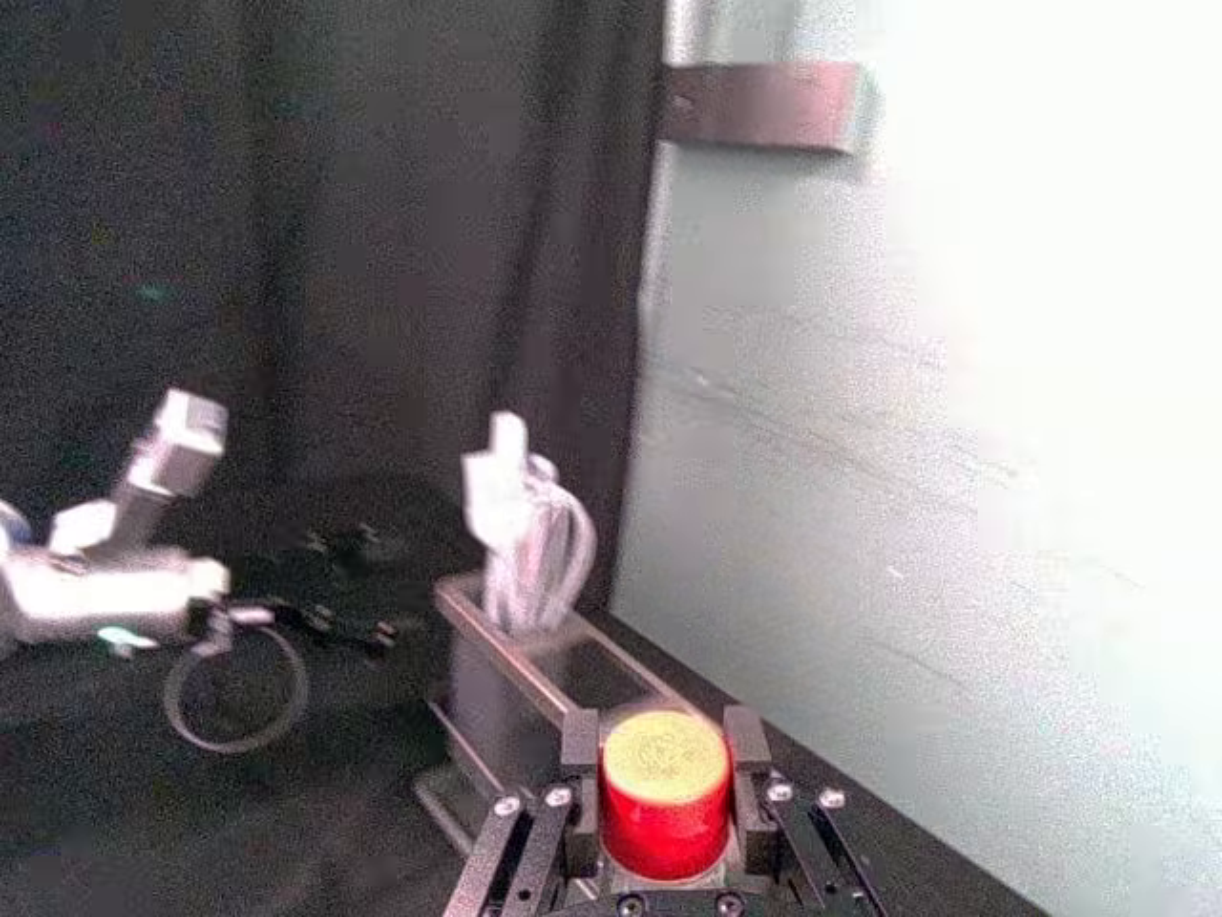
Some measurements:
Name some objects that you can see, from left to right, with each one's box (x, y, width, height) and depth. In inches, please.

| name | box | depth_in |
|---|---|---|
| metal rack | [414, 573, 294, 281] | 16.7 |
| white coiled cable | [483, 478, 115, 158] | 16.9 |

